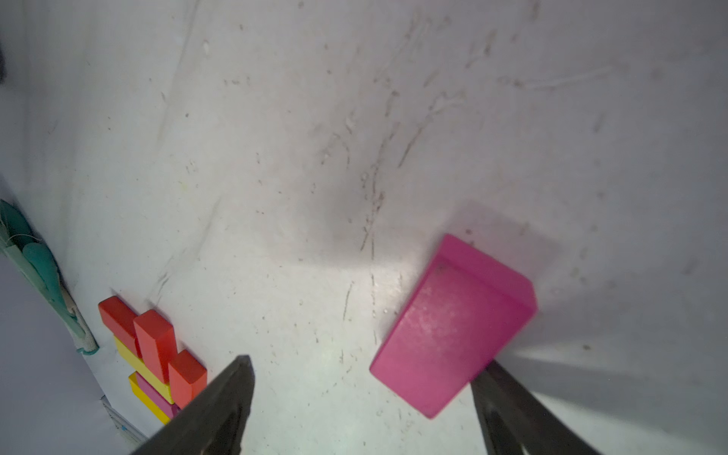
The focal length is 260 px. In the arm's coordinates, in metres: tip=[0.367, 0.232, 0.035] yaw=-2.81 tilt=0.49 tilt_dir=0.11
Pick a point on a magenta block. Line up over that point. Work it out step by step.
Magenta block: at (453, 327)
Where the gripper would land: (382, 331)
Offset right in the image ≈ 0.029 m
Offset up in the image ≈ 0.025 m
Image right, in the arm's axes = (cos(yaw), sin(yaw)) = (cos(-2.81), sin(-2.81)) = (-0.946, -0.326)
Image up, in the arm's axes = (-sin(yaw), cos(yaw)) = (0.326, -0.946)
Move = offset right · image right + offset up · image up = 0.029 · (-0.946, -0.326) + 0.025 · (0.326, -0.946) = (-0.019, -0.033) m
Goal = tip + move = (0.367, 0.232) + (-0.019, -0.033) = (0.348, 0.199) m
Distance to move = √((-0.019)² + (-0.033)²) = 0.038 m
Lined up before moving (within 0.02 m)? 0.038 ≥ 0.02, so no
